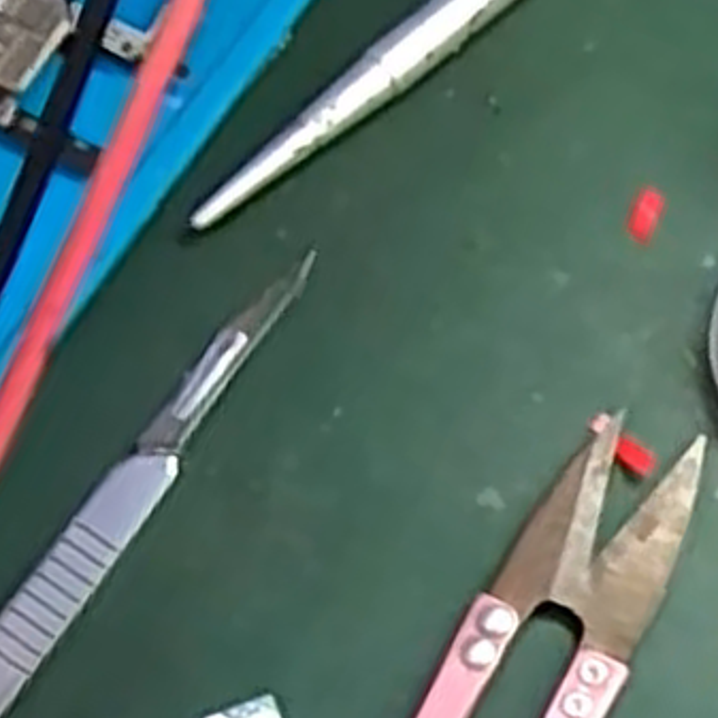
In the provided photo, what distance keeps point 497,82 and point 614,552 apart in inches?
3.27

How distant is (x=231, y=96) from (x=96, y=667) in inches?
3.76

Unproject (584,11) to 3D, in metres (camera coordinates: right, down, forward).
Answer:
(0.038, -0.058, 0.268)

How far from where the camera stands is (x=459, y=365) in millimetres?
244

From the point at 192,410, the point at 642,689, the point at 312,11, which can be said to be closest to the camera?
the point at 642,689

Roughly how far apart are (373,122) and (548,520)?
0.240 feet

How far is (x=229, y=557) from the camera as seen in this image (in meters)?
0.23

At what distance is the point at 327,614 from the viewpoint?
0.748ft

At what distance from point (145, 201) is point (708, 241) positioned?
0.09 meters

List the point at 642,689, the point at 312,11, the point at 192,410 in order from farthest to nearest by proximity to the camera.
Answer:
the point at 312,11 → the point at 192,410 → the point at 642,689

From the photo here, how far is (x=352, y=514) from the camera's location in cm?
23.5

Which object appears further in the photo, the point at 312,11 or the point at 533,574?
the point at 312,11

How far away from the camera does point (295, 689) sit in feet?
0.73

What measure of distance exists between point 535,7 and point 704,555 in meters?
0.10

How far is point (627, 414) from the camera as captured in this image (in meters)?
0.24

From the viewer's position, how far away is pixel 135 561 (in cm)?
23.2

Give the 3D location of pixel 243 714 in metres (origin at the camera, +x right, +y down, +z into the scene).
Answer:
(-0.016, 0.049, 0.222)

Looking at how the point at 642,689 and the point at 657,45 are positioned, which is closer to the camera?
the point at 642,689

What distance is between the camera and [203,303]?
250 mm

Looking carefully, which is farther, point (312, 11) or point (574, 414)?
point (312, 11)

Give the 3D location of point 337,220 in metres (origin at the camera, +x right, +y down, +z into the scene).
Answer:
(-0.003, -0.022, 0.256)

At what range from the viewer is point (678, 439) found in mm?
236

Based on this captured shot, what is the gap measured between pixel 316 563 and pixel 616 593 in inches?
1.70
